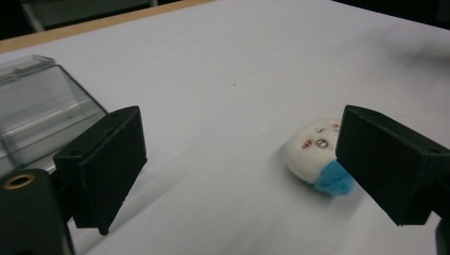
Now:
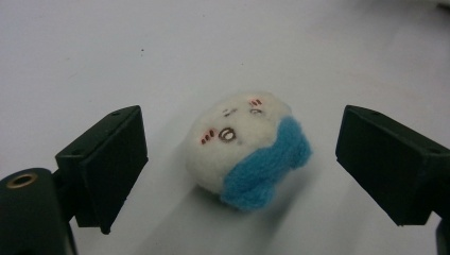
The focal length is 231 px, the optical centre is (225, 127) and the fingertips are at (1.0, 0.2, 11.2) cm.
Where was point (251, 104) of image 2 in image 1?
[334, 126]
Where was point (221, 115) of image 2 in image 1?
[314, 131]
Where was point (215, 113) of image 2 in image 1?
[309, 130]
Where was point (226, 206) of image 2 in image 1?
[317, 191]
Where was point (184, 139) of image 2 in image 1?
[282, 145]
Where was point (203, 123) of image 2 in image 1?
[302, 136]
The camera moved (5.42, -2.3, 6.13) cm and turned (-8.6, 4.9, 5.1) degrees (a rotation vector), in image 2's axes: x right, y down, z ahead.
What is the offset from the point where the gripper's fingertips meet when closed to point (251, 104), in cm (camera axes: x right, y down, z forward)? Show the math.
Same point in image 1: (334, 126)
Lens distortion: small
With the camera's turn undone = (334, 126) rotated by (8.6, -4.9, -5.1) degrees = (310, 83)
Parallax in x = 310 - 251 = 59 px
Pixels from centre = 310 - 225 = 85 px
Depth = (focal length * move right - pixels from centre * move ahead) / parallax = (231 * 5.42 - 85 * 6.13) / 59 = (1252.02 - 521.05) / 59 = 730.97 / 59 = 12.4 cm
Right of the camera = (x - centre x) * depth / focal length = (251 - 225) * 12.4 / 231 = 1.4 cm
Down from the camera = (y - centre y) * depth / focal length = (104 - 127) * 12.4 / 231 = -1.2 cm
Offset = (right, down, depth) - fingertips = (1.4, -1.2, 12.4) - (1.0, 0.2, 11.2) = (0.4, -1.4, 1.2) cm
Between the fingers? no
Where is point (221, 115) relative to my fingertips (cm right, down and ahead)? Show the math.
Same point in image 1: (314, 131)
Lens distortion: small
With the camera's turn undone = (314, 131) rotated by (8.6, -4.9, -5.1) degrees = (291, 90)
Parallax in x = 291 - 221 = 70 px
Pixels from centre = 291 - 225 = 66 px
Depth = (focal length * move right - pixels from centre * move ahead) / parallax = (231 * 5.42 - 66 * 6.13) / 70 = (1252.02 - 404.58) / 70 = 847.44 / 70 = 12.1 cm
Right of the camera = (x - centre x) * depth / focal length = (221 - 225) * 12.1 / 231 = -0.2 cm
Down from the camera = (y - centre y) * depth / focal length = (115 - 127) * 12.1 / 231 = -0.6 cm
Offset = (right, down, depth) - fingertips = (-0.2, -0.6, 12.1) - (1.0, 0.2, 11.2) = (-1.2, -0.8, 0.9) cm
Between the fingers? maybe
